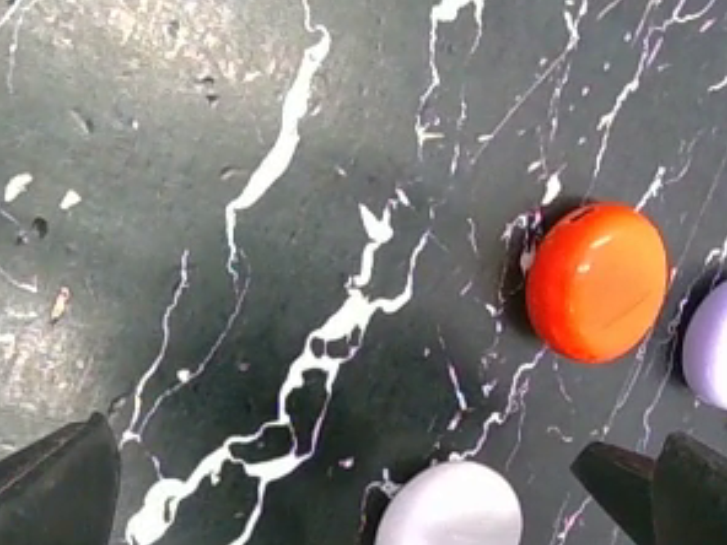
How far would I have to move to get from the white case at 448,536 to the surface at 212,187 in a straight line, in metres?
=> Best guess: 0.127m.
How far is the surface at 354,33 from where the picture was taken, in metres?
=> It's 0.242m away.
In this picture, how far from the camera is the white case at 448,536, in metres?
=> About 0.284m.
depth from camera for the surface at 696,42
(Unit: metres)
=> About 0.306m.
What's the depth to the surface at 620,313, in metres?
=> Around 0.290m.
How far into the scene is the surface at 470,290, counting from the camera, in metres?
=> About 0.285m.
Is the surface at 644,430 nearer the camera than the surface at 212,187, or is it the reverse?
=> Should be the surface at 212,187.
